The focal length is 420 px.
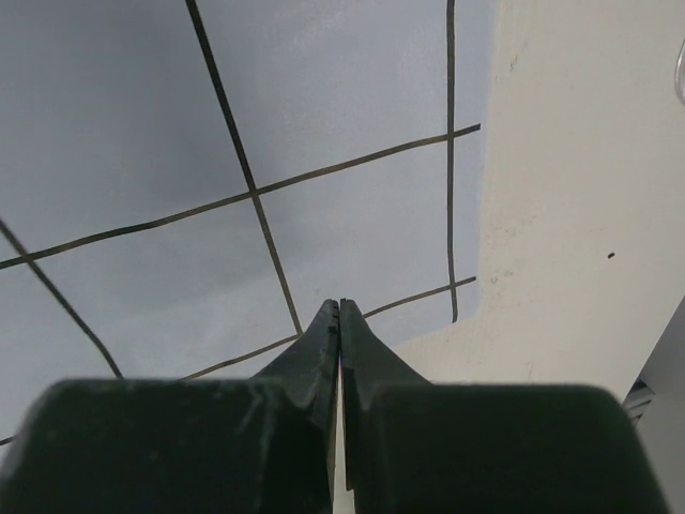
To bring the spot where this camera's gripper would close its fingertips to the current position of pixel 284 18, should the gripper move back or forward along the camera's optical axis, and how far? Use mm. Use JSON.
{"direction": "back", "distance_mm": 20}

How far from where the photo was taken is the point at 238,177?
0.509 ft

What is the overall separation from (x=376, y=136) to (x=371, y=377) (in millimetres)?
109

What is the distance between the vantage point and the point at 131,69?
0.409ft

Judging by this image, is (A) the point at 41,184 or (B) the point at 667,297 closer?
(A) the point at 41,184

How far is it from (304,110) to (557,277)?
194 millimetres

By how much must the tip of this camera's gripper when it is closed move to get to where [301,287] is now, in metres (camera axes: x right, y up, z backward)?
(-0.019, 0.005, -0.046)

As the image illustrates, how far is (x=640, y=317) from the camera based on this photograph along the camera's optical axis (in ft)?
1.062

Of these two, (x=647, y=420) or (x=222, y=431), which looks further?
(x=647, y=420)

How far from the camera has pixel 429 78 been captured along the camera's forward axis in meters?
0.156

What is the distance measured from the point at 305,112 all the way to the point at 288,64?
0.68 inches

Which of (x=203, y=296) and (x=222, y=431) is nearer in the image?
(x=222, y=431)

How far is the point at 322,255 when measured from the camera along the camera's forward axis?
18.9cm

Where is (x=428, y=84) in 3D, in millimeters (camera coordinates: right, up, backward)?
(32, 67, -157)

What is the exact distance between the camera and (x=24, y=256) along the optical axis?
147 millimetres

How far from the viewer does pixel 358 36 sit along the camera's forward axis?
140mm

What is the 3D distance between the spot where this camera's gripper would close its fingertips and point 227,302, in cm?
6.3

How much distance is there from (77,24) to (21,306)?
0.106m

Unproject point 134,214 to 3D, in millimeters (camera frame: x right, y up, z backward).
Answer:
(-76, 16, -151)

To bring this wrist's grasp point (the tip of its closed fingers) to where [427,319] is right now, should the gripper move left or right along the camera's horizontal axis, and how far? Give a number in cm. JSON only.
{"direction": "right", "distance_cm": 4.8}

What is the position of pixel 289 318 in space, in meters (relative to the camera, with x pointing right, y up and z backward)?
(-0.027, -0.029, -0.204)

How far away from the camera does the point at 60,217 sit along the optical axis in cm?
14.3

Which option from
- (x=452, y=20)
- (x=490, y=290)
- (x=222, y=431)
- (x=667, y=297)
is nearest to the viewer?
(x=222, y=431)

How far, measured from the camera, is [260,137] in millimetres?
149

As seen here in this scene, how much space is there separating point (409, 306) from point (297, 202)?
3.57 inches

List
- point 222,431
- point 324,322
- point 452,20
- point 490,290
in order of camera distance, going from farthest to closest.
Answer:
point 490,290 → point 452,20 → point 324,322 → point 222,431
